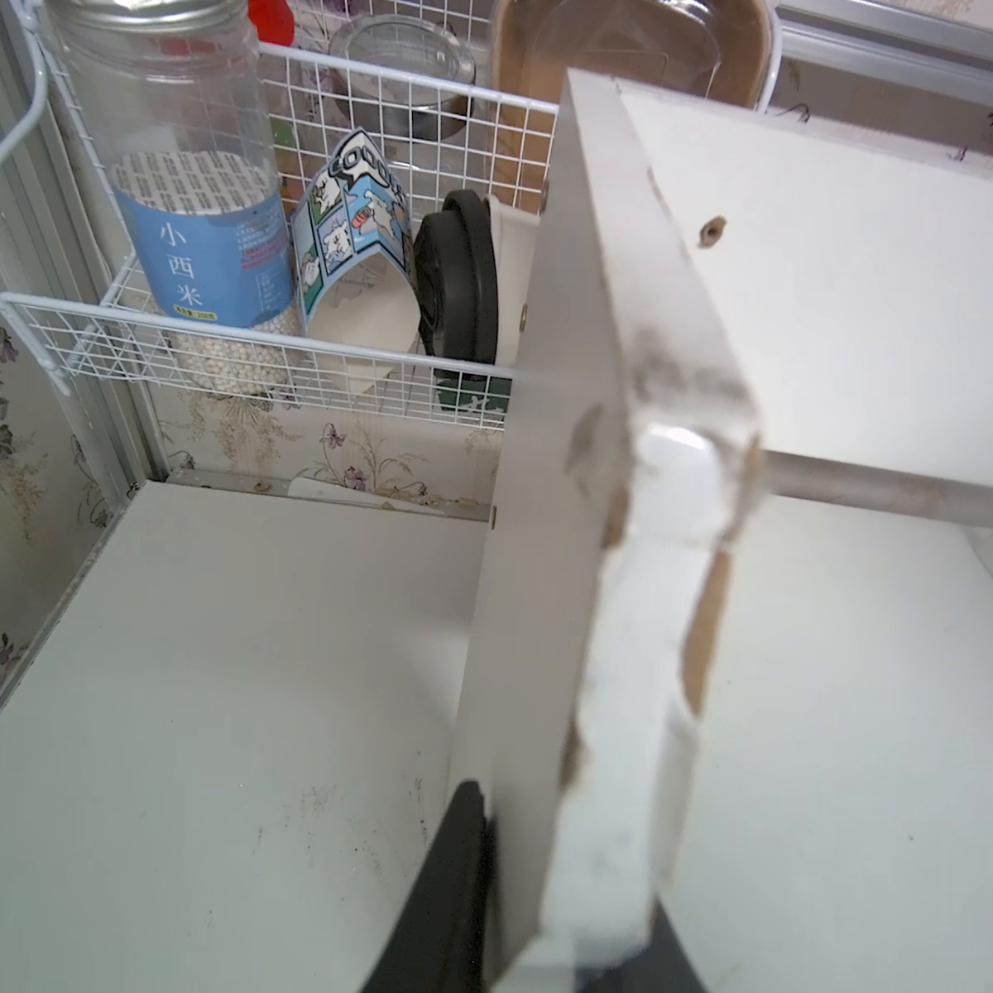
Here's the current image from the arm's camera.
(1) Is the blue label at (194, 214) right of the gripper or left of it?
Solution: Left.
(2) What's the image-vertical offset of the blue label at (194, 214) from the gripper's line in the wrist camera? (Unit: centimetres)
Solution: Up: 8.0 centimeters.
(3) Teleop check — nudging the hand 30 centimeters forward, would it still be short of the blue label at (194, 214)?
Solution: No.
